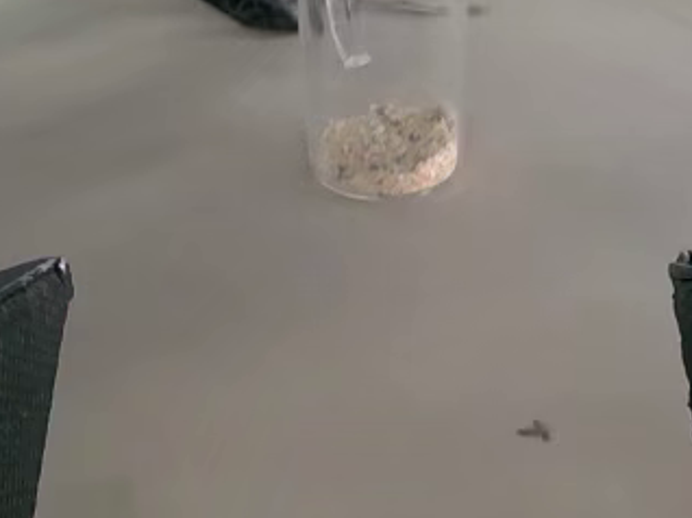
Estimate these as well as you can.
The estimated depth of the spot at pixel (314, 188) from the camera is 12.3 inches.
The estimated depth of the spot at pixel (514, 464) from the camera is 7.9 inches.
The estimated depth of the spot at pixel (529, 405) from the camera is 8.5 inches.
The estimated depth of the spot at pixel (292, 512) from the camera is 7.7 inches.
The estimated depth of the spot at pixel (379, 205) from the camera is 11.8 inches.
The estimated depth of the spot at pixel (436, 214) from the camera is 11.6 inches.
